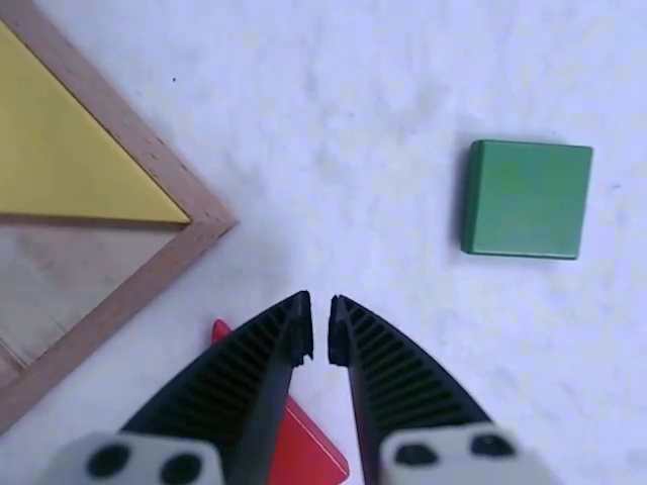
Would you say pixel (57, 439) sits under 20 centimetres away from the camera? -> Yes.
